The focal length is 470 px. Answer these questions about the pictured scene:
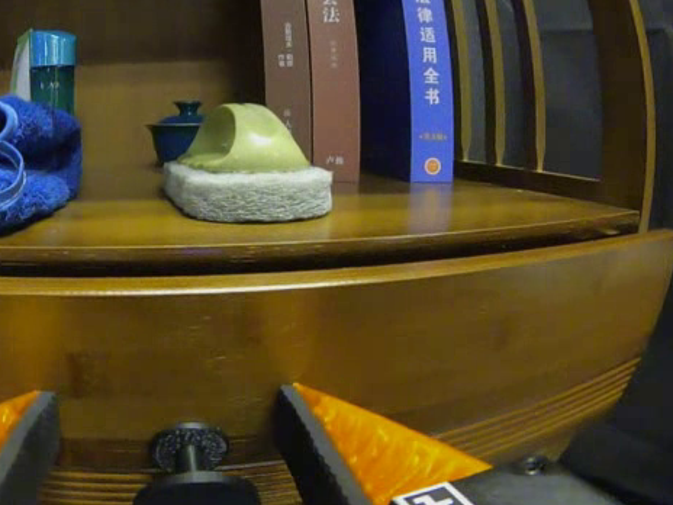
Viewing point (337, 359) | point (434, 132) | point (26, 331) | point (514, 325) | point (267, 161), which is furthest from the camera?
point (434, 132)

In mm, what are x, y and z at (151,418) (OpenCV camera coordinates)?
(-53, 61, 132)

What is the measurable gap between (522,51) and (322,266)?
0.270 metres

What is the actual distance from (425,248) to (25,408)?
15.3 centimetres

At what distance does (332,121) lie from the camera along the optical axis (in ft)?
1.157

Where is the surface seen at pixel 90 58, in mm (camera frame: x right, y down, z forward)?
(-238, -228, 398)

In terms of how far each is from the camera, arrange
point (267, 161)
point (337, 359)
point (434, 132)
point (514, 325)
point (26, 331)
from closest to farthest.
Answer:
point (26, 331), point (337, 359), point (514, 325), point (267, 161), point (434, 132)

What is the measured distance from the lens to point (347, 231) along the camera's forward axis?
19.0 centimetres

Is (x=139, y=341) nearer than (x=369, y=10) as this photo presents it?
Yes

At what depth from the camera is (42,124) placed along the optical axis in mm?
189

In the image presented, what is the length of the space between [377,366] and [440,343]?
25 millimetres

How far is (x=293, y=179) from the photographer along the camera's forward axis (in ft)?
0.657

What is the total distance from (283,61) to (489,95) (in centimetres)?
17.3

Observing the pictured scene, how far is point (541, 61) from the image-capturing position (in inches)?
12.05

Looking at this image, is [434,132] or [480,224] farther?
[434,132]

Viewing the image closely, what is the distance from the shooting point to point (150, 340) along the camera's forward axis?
0.125 meters

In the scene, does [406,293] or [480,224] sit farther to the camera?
[480,224]

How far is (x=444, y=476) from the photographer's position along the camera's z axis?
0.099 meters

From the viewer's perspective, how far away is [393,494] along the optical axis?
9.3 cm

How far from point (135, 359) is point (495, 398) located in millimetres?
144

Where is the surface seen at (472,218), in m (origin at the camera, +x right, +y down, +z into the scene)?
(0.066, -0.016, 0.221)

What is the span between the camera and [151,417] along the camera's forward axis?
0.132 meters

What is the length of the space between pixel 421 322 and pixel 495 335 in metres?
0.038
